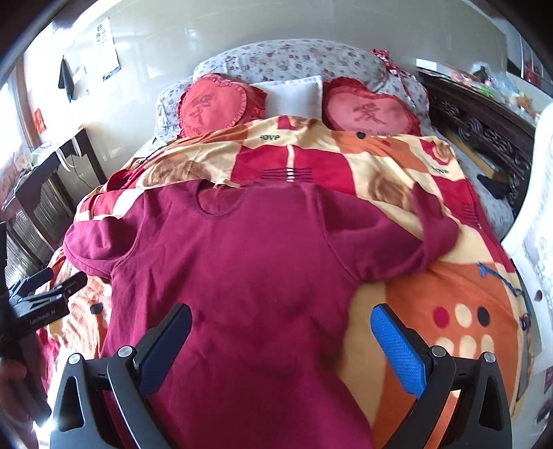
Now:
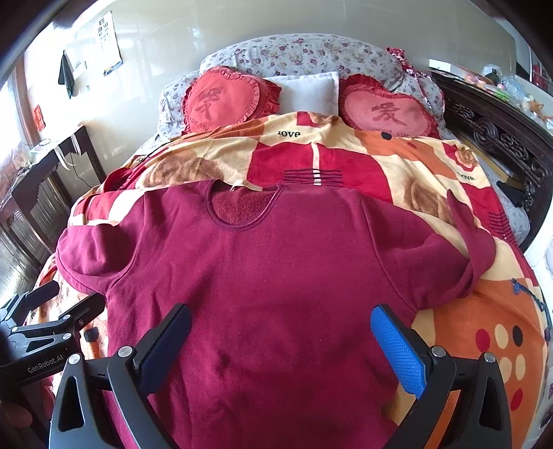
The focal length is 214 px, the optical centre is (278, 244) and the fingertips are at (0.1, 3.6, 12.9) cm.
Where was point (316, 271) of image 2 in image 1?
[275, 248]
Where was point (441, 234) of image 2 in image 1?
[394, 219]
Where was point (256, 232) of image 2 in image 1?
[230, 219]
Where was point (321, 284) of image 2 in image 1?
[279, 257]
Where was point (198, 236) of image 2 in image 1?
[187, 224]
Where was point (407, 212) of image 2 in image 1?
[362, 201]
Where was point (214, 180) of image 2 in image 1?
[201, 180]
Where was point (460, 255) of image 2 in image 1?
[413, 237]
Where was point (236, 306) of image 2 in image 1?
[213, 276]
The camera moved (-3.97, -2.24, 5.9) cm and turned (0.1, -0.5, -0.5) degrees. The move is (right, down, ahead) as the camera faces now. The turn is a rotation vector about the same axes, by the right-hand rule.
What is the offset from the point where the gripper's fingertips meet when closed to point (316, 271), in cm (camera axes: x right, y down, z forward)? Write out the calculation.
Match in image 1: (275, 248)
Lens distortion: small
Without the rotation = (275, 248) rotated by (-0.1, 0.5, 0.5) degrees = (277, 248)
Parallax in x = 277 - 316 = -39 px
Pixels from centre = 277 - 278 = -1 px
Depth = (focal length * move right - pixels from centre * move ahead) / parallax = (214 * (-3.97) - (-1) * 5.9) / (-39) = (-849.58 - (-5.9)) / (-39) = -843.68 / (-39) = 21.6 cm
Right of the camera = (x - centre x) * depth / focal length = (316 - 278) * 21.6 / 214 = 3.8 cm
Down from the camera = (y - centre y) * depth / focal length = (271 - 244) * 21.6 / 214 = 2.7 cm
Offset = (right, down, depth) - fingertips = (3.8, 2.7, 21.6) - (0.1, 3.6, 12.9) = (3.7, -0.9, 8.7) cm
Between the fingers? no
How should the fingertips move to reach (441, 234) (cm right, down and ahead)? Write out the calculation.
Match in image 1: (394, 219)
Lens distortion: too large to triangulate
Depth ~ 23.5 cm
Right of the camera ~ 23.0 cm
Down from the camera ~ -1.5 cm
Offset = (right, down, depth) - fingertips = (23.0, -1.5, 23.5) - (0.1, 3.6, 12.9) = (22.9, -5.1, 10.6) cm
Between the fingers? no
